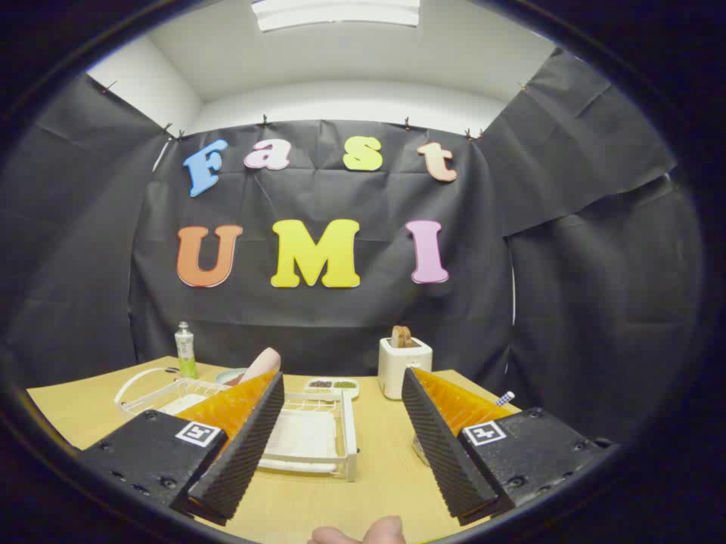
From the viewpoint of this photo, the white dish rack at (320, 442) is 315 mm away.
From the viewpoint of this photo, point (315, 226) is 961 mm away.
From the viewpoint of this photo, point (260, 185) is 951 mm away.
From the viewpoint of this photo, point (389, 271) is 963 mm away.
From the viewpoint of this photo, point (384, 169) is 1067 mm away.
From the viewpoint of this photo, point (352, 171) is 1039 mm away.
